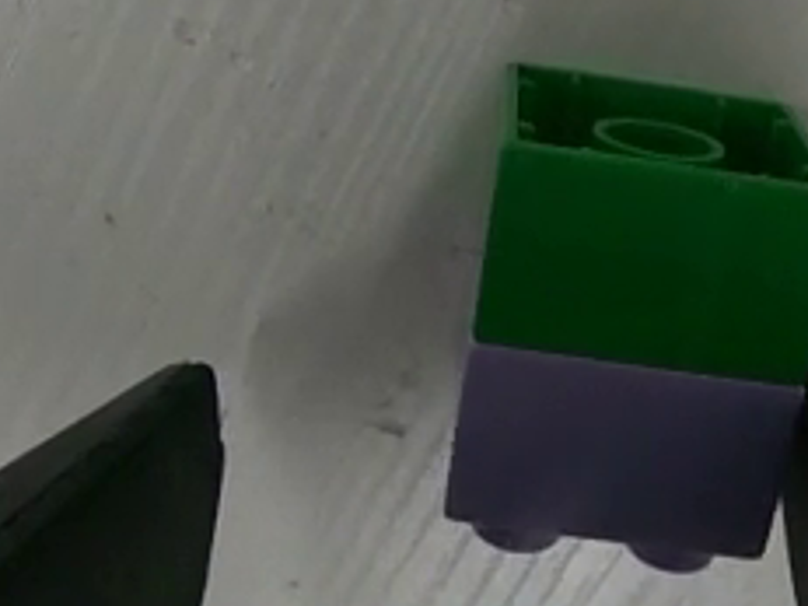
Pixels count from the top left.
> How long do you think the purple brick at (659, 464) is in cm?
approximately 3.1 cm
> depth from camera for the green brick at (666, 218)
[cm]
approximately 12.3 cm
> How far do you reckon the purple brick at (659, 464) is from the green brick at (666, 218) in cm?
approximately 2.4 cm
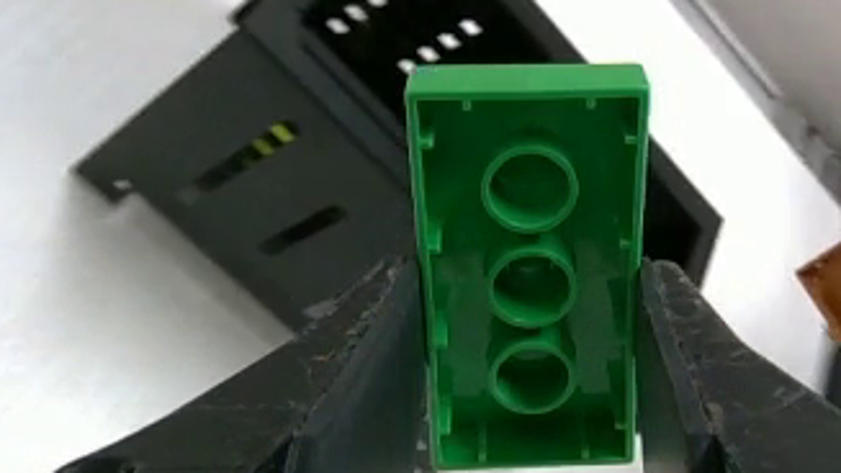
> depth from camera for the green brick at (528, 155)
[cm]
approximately 13.5 cm
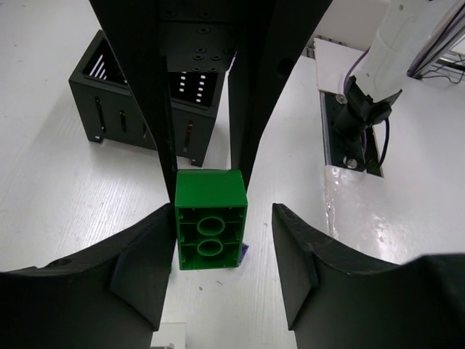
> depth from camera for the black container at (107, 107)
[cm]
approximately 37.9 cm
